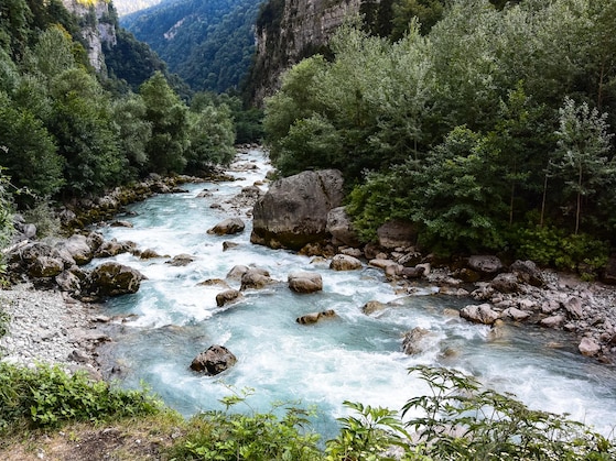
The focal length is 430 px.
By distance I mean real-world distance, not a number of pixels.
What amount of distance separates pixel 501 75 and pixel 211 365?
57.0 feet

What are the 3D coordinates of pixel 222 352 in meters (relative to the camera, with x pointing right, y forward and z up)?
(-2.32, 11.50, -3.29)

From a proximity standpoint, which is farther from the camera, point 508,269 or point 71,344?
point 508,269

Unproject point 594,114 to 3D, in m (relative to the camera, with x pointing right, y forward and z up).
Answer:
(9.84, 14.94, 3.97)

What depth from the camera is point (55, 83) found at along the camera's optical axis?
112 feet

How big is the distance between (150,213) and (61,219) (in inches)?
240

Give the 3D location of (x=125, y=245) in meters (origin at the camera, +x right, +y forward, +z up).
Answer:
(-9.38, 21.80, -0.79)

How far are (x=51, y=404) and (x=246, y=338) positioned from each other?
22.9 ft

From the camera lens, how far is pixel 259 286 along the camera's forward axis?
16903 millimetres

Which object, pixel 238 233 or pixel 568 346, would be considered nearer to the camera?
pixel 568 346

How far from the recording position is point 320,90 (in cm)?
2877

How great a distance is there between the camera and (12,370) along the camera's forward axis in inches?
261

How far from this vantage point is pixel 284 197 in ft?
73.6

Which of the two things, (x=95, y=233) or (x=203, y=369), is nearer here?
(x=203, y=369)

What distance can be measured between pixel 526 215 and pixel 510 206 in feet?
2.26

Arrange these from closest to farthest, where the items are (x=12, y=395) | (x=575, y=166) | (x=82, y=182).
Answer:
(x=12, y=395), (x=575, y=166), (x=82, y=182)

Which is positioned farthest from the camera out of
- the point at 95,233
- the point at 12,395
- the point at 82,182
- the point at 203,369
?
the point at 82,182

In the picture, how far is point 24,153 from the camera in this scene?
22.6 m

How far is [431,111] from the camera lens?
21.1m

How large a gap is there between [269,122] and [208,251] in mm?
13990

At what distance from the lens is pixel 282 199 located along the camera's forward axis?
73.5 ft

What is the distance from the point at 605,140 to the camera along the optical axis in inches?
604

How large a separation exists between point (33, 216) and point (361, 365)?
1955cm
